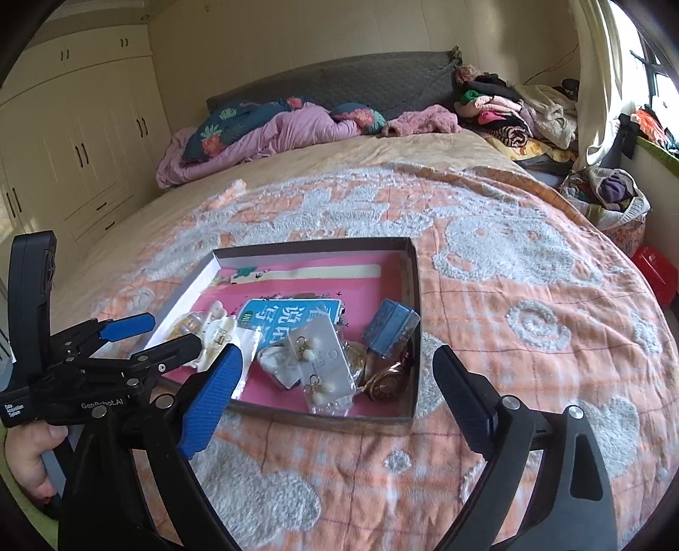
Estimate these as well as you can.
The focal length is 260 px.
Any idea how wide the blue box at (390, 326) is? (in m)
0.034 m

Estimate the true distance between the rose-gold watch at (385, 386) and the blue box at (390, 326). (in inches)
1.8 in

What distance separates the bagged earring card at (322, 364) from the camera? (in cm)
18.1 cm

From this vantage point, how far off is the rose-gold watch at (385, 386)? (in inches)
7.3 in

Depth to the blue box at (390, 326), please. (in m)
0.195 m

